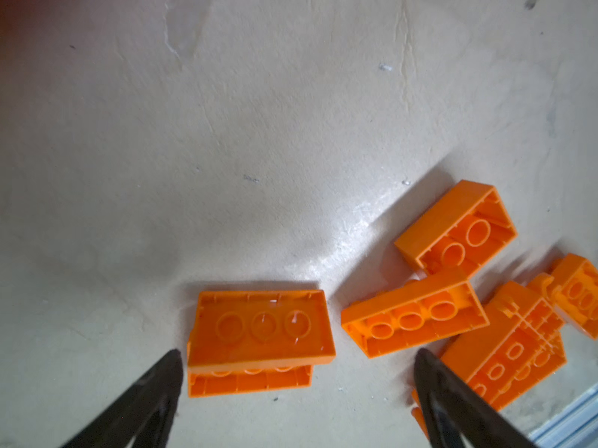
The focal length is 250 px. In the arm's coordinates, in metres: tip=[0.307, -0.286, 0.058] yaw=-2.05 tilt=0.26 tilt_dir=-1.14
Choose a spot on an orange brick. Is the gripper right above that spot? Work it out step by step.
Orange brick: at (465, 229)
Spot straight below the gripper: (283, 304)
Gap right in the image ≈ 0.087 m
Gap up in the image ≈ 0.036 m
Image right, in the arm's axes = (cos(yaw), sin(yaw)) = (cos(-2.05), sin(-2.05)) = (-0.461, -0.887)
Image up, in the arm's axes = (-sin(yaw), cos(yaw)) = (0.887, -0.461)
Move = gap right * image right + gap up * image up = 0.087 * (-0.461, -0.887) + 0.036 * (0.887, -0.461) = (-0.008, -0.094) m
New position = tip + move = (0.307, -0.286) + (-0.008, -0.094) = (0.299, -0.380) m
Distance to move = sqrt((-0.008)^2 + (-0.094)^2) = 0.094 m
Lined up (within 0.02 m)? 0.094 >= 0.02, so no
